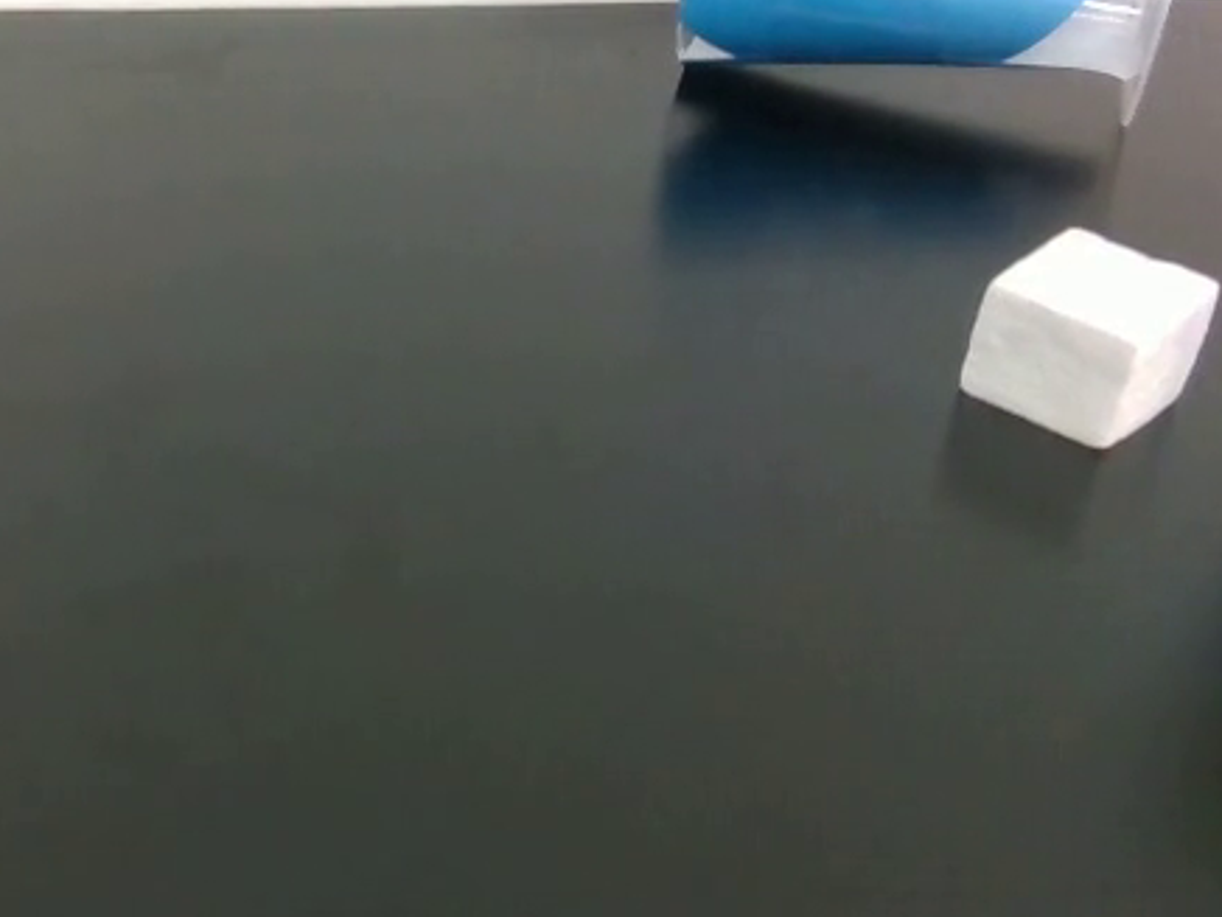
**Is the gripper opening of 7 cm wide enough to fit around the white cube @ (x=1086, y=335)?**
yes

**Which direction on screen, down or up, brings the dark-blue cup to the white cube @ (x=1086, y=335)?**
down

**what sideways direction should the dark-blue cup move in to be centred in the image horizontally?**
left

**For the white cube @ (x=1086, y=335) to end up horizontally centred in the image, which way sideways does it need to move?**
left

